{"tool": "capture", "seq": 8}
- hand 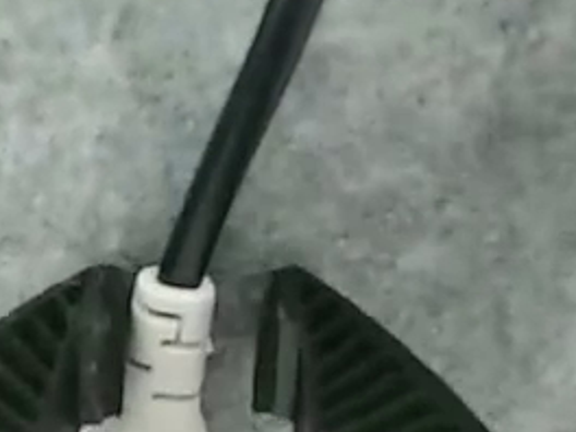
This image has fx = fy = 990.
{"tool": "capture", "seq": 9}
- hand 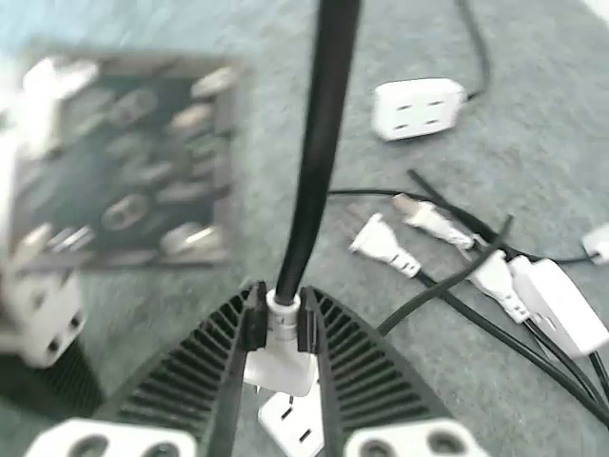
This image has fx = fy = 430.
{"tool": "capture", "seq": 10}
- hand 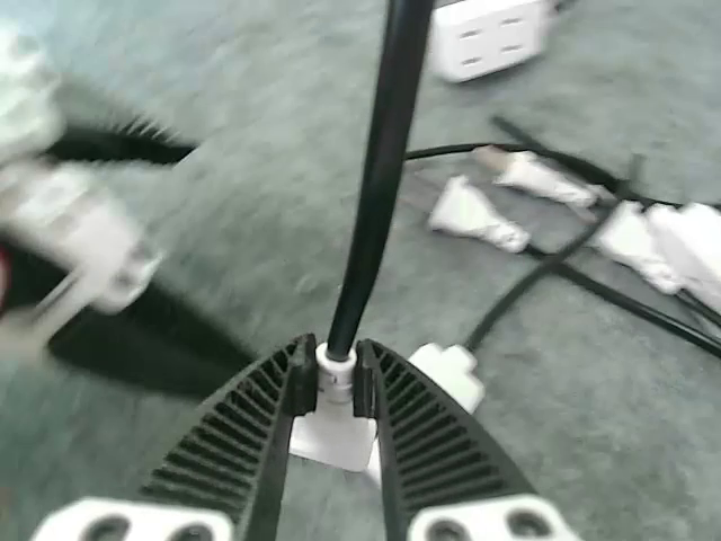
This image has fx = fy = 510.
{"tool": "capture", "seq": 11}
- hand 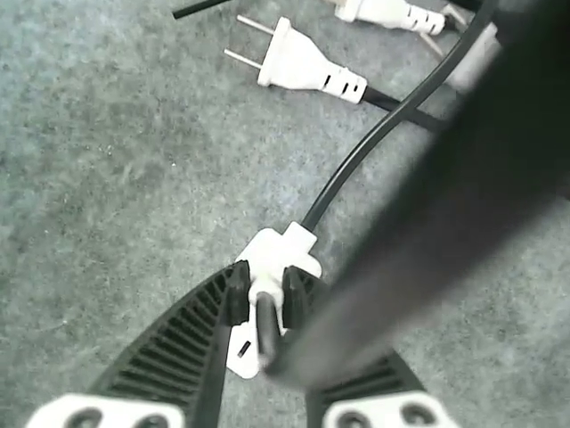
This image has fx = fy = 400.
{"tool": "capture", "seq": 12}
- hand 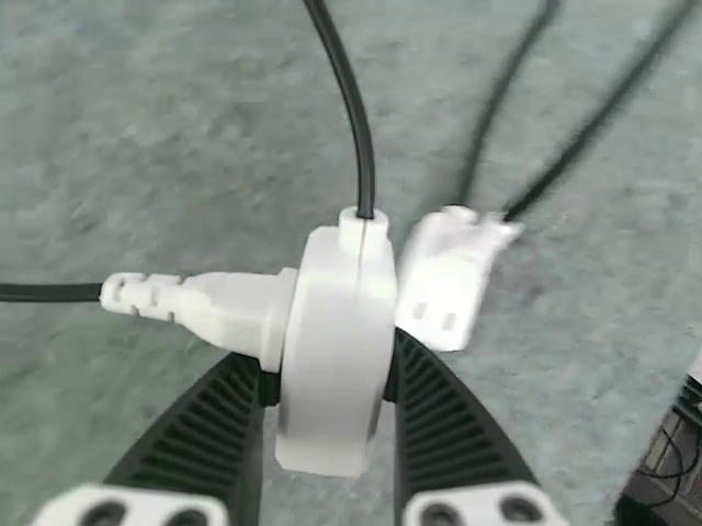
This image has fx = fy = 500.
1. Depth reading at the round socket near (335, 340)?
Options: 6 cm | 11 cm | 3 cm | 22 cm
11 cm
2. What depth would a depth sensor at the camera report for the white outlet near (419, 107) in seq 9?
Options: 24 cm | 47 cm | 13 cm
24 cm
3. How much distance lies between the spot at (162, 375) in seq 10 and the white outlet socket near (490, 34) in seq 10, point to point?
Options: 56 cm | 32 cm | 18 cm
18 cm
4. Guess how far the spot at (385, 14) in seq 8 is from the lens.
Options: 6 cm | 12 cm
12 cm
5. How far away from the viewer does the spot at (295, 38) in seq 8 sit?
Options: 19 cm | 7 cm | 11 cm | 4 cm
11 cm
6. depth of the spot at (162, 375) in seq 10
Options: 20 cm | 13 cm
13 cm
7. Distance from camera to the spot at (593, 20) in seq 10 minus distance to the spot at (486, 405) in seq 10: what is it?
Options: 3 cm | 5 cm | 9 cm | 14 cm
5 cm
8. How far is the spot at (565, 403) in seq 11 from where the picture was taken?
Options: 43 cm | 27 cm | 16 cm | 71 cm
16 cm
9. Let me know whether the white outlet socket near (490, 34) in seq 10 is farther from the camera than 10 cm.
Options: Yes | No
Yes
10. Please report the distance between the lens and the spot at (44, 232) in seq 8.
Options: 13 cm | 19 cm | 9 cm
13 cm
